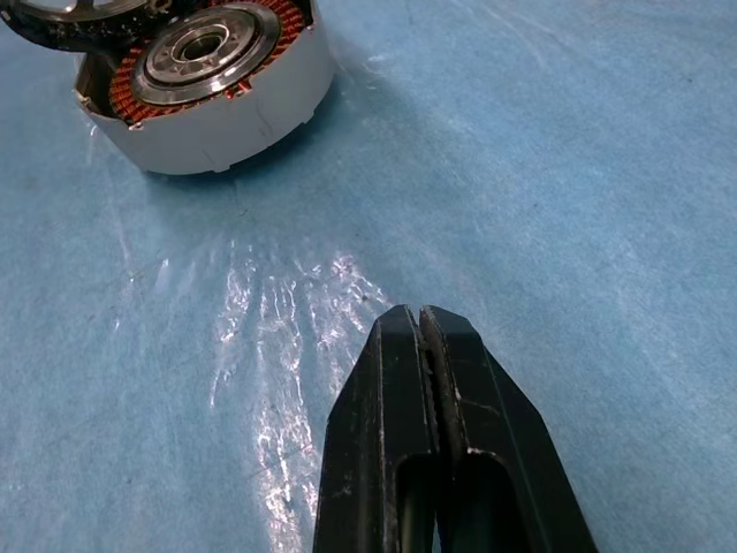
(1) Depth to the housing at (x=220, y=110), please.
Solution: 13.7 cm
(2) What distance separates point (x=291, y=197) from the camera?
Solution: 15.3 cm
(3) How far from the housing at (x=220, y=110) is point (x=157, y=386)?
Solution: 8.3 cm
